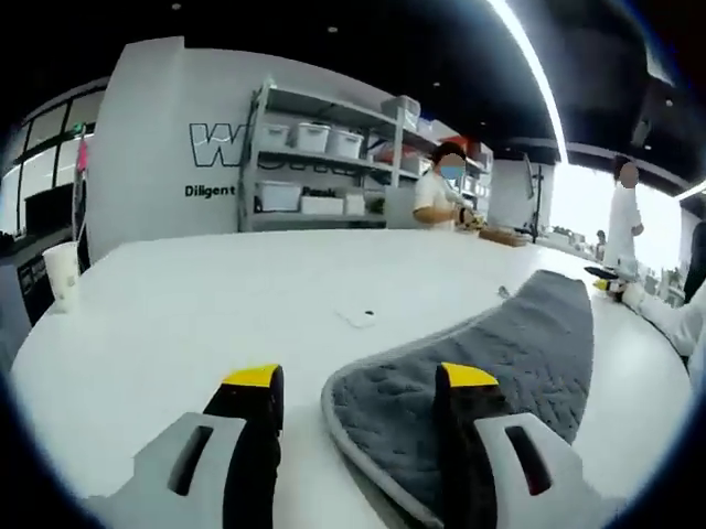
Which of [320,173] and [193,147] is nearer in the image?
[193,147]

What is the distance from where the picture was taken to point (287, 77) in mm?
1939

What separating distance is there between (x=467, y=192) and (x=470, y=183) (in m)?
0.181

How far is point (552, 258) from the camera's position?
2.946 feet

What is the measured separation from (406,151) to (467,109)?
5.241 ft

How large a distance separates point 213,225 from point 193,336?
2.283 meters

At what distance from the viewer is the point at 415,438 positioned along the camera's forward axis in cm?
10.1

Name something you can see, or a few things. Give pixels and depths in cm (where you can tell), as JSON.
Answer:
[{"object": "grey towel", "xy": [485, 358], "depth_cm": 17.7}, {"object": "paper cup", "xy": [61, 273]}, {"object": "white table", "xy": [210, 320], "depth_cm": 20.9}]

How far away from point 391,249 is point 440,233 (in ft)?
2.317

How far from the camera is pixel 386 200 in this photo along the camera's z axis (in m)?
1.670

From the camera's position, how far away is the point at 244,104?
70.24 inches

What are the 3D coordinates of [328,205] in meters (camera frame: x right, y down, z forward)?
(-0.300, -0.597, 2.330)

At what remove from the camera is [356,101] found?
8.391 ft

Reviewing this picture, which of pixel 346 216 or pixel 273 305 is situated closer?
pixel 273 305

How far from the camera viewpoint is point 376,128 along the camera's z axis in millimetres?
2577

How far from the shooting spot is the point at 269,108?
1894 millimetres

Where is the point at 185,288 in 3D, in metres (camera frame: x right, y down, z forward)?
(-0.247, 0.035, 0.269)

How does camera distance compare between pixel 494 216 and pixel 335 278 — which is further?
pixel 494 216
